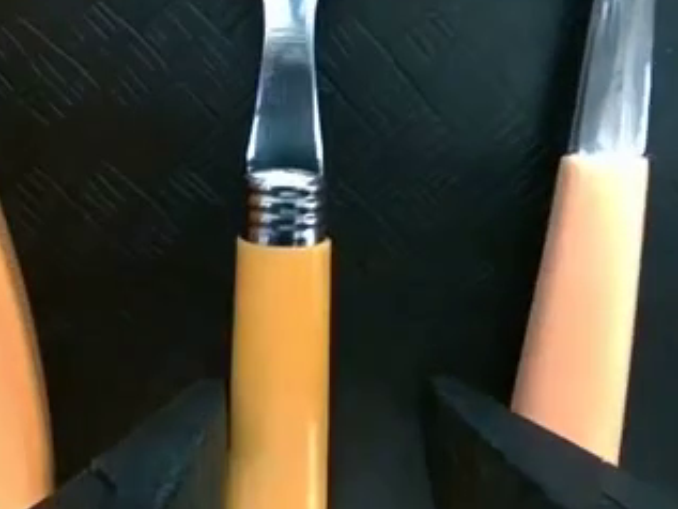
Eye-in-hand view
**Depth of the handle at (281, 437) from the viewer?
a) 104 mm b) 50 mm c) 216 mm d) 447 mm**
a

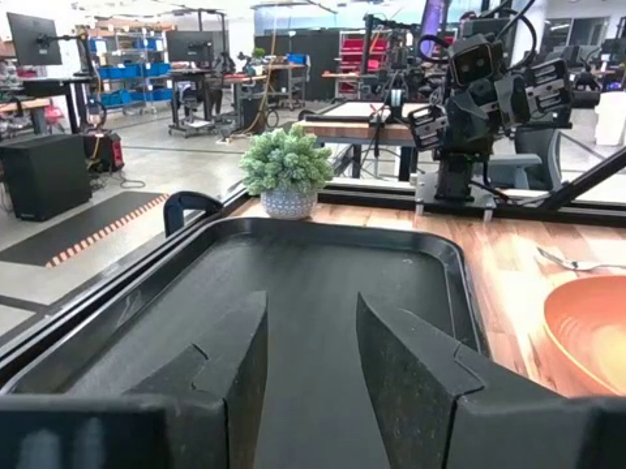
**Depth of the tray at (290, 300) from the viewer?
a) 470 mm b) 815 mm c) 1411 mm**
a

